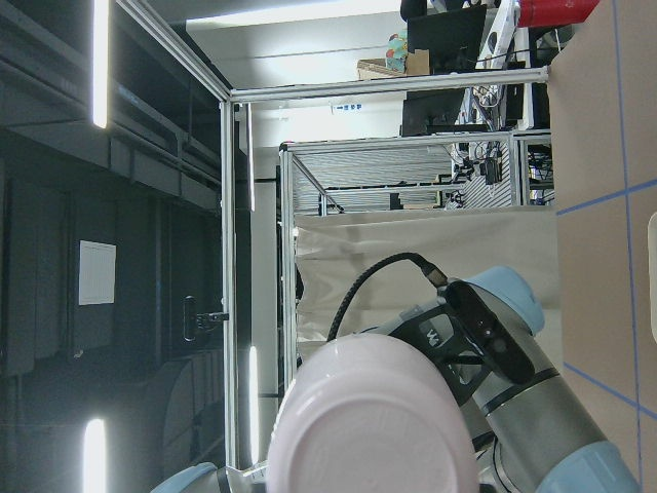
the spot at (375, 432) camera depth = 21 cm.
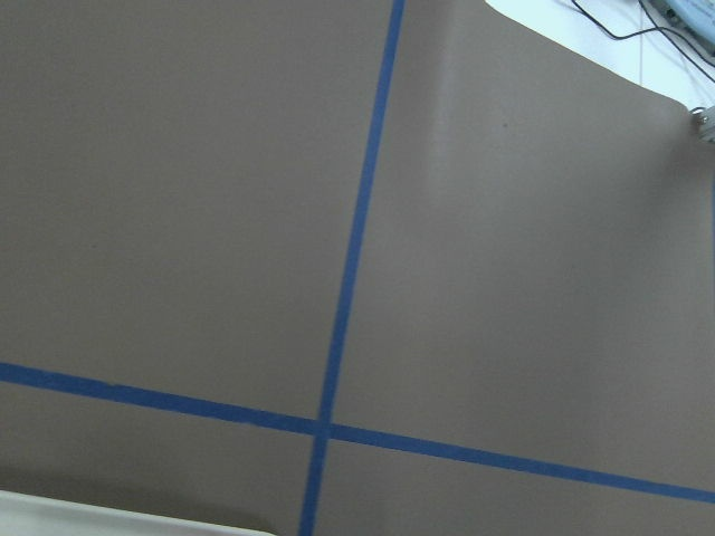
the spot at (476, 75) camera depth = 46 cm.
